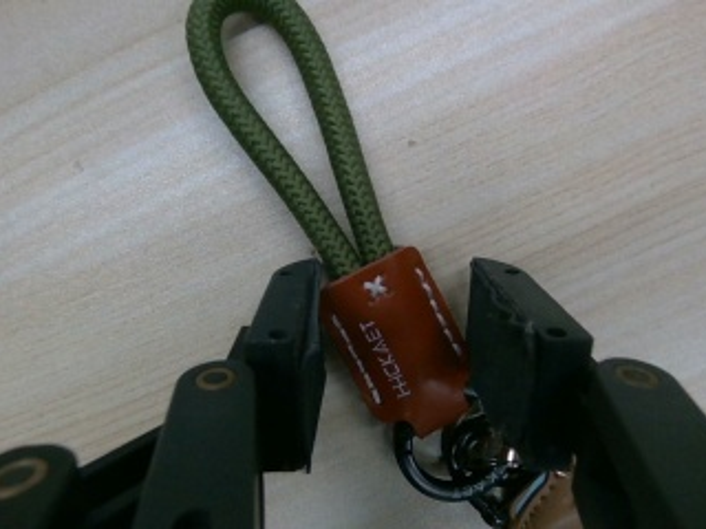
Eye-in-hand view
the spot at (36,329) camera distance (inches):
4.4
camera-to-spot at (464,131) distance (inches):
4.5
depth at the spot at (252,104) (inches):
4.4
